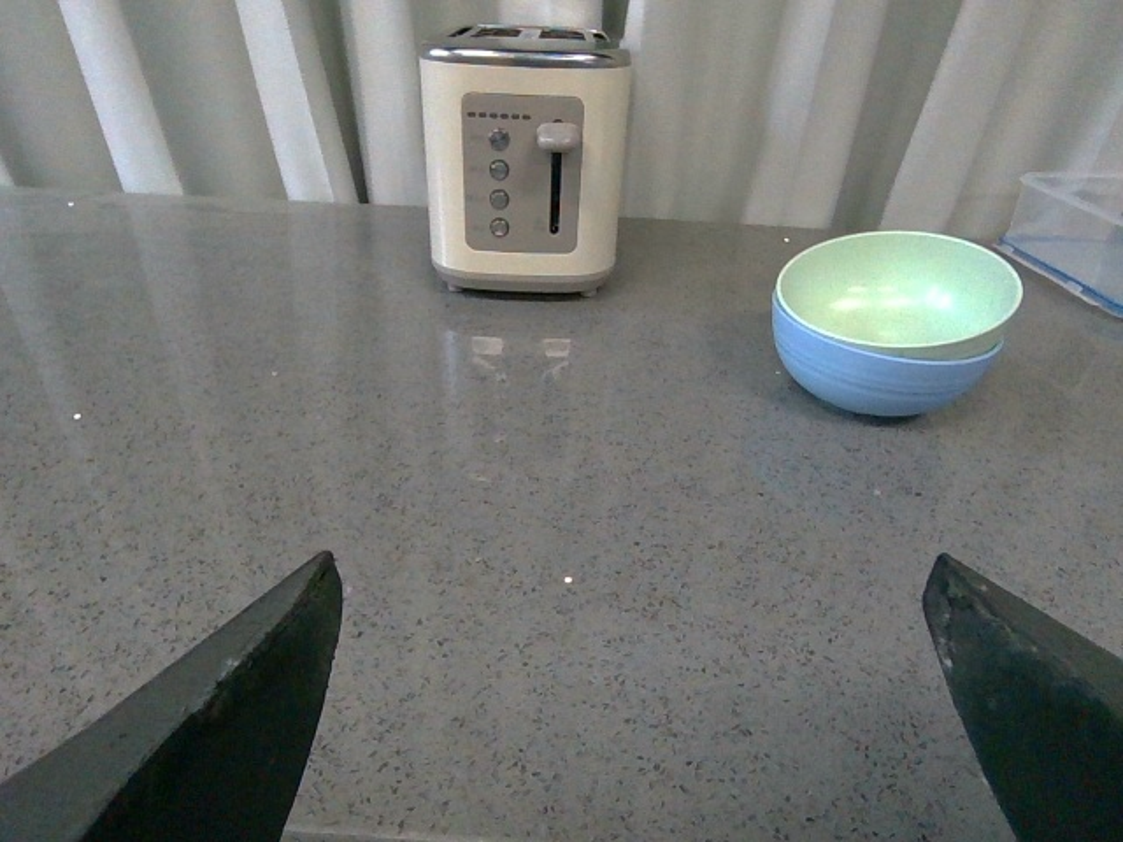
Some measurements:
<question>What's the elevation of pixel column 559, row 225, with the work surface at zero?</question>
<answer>0.069 m</answer>
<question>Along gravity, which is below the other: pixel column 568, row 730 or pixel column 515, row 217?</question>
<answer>pixel column 568, row 730</answer>
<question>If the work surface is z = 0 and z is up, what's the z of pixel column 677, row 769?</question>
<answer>0.000 m</answer>
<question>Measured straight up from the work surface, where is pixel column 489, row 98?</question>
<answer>0.153 m</answer>
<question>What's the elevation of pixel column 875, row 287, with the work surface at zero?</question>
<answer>0.056 m</answer>
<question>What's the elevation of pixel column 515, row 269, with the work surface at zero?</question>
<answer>0.033 m</answer>
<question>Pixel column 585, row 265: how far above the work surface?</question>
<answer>0.037 m</answer>
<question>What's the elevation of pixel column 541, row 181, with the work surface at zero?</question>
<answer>0.100 m</answer>
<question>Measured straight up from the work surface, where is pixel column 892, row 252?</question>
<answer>0.080 m</answer>
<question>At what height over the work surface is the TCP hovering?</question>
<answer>0.143 m</answer>
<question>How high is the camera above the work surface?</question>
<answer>0.215 m</answer>
